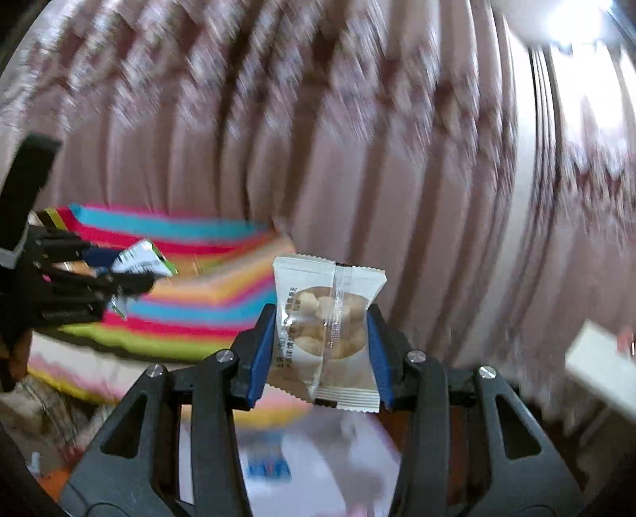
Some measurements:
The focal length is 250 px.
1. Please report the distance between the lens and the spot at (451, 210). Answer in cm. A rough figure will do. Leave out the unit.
78
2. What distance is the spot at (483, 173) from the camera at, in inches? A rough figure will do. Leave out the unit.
30
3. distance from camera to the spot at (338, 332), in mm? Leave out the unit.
112
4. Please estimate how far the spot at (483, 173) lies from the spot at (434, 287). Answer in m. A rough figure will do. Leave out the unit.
0.49
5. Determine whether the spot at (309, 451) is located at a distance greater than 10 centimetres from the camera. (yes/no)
Yes.
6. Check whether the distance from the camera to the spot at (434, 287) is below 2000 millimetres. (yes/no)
Yes.
